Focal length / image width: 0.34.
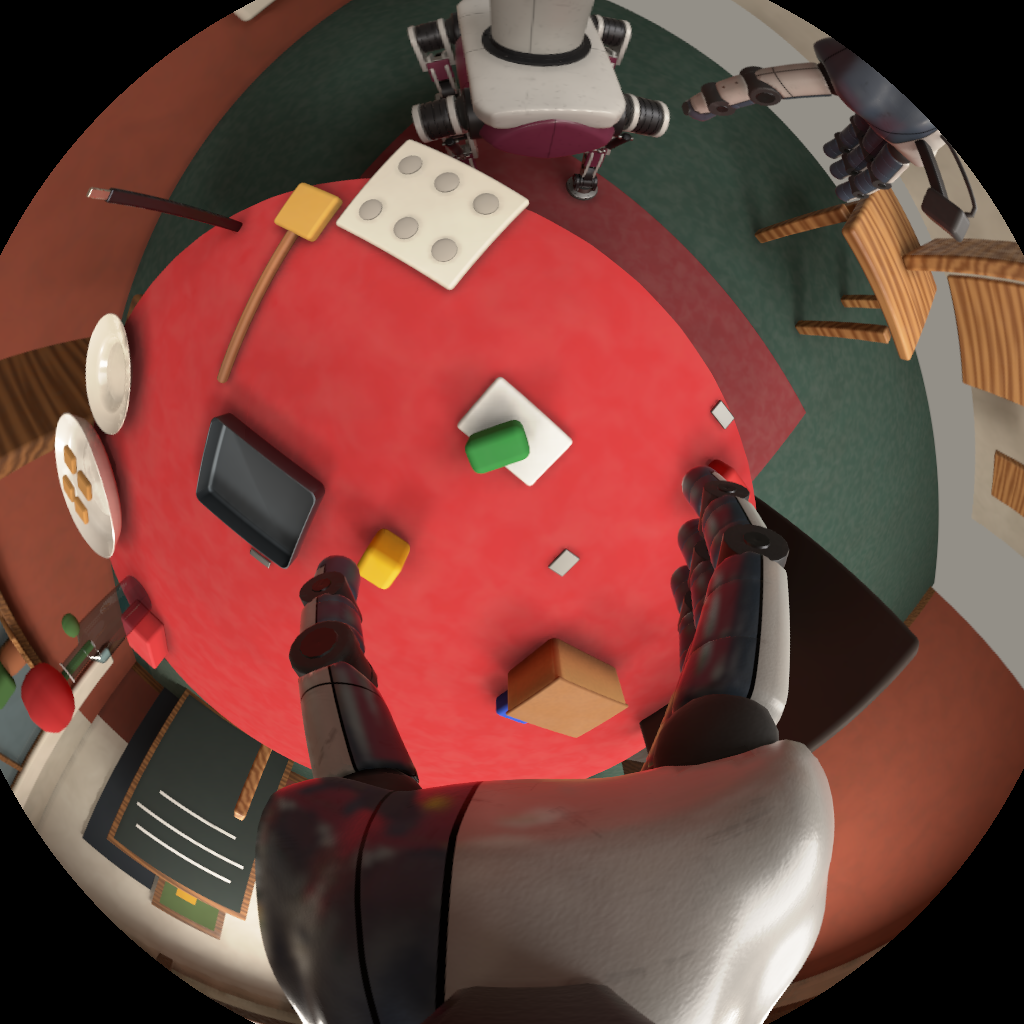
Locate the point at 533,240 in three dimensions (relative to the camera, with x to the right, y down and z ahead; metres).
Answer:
(0.018, -0.232, 0.231)

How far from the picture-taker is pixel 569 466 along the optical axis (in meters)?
0.322

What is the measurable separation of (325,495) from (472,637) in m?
0.247

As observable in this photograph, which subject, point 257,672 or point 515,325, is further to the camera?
point 257,672

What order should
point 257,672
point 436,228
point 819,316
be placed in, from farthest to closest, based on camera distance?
point 819,316, point 257,672, point 436,228

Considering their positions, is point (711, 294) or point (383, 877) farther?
point (711, 294)

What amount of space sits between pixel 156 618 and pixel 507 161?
60.13 inches

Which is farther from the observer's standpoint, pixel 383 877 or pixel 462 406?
pixel 462 406

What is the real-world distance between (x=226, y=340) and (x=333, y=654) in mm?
383

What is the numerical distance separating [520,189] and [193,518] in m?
1.151

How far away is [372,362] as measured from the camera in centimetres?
27.5

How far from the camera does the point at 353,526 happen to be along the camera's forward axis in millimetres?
347

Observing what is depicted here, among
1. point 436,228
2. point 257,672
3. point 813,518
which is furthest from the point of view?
point 813,518

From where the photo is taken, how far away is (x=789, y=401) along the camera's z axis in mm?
988

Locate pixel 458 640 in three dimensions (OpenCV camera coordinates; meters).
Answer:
(-0.069, 0.165, 0.420)

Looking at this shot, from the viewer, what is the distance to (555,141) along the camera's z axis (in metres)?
0.360

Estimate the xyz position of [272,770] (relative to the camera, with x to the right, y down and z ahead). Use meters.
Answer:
(-2.252, 2.431, 2.031)

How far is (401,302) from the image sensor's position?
0.253m

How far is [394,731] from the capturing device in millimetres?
65

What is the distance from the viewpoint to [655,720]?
1.660 ft

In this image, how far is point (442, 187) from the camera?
196 millimetres

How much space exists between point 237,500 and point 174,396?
17.0 centimetres

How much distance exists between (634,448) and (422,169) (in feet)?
1.092
